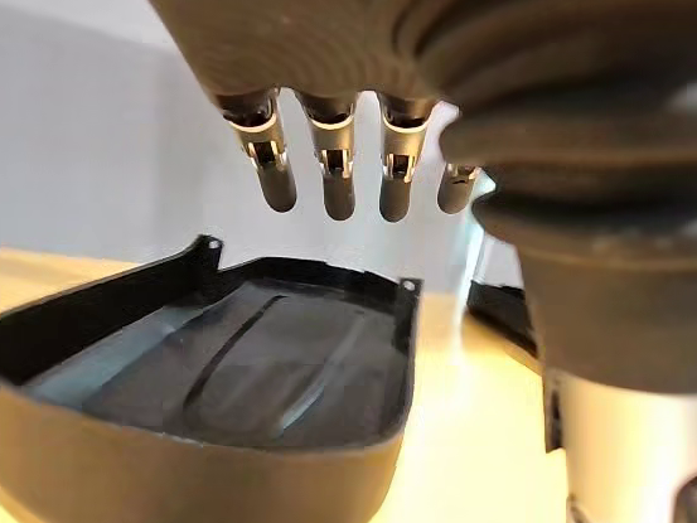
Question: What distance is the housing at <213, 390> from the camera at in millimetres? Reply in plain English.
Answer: Looks like 189mm.

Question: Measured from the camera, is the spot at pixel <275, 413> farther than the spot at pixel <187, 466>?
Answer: yep

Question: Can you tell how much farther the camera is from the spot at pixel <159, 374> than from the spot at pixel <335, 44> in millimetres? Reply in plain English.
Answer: About 130mm further away.

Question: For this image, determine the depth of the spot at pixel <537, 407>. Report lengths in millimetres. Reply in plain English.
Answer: 252mm, roughly.

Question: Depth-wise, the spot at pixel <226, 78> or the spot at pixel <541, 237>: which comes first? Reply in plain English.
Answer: Should be the spot at pixel <541, 237>.

